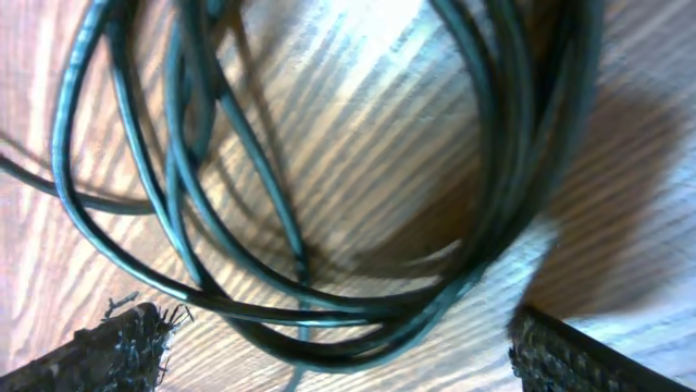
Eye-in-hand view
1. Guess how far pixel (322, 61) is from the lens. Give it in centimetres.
8.0 centimetres
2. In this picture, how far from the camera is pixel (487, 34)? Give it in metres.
0.066 metres
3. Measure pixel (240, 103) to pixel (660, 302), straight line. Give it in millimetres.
111 millimetres
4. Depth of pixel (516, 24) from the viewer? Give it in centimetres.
6.3 centimetres
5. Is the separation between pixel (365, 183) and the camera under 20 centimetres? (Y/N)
Y
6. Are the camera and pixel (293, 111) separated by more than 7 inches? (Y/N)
N
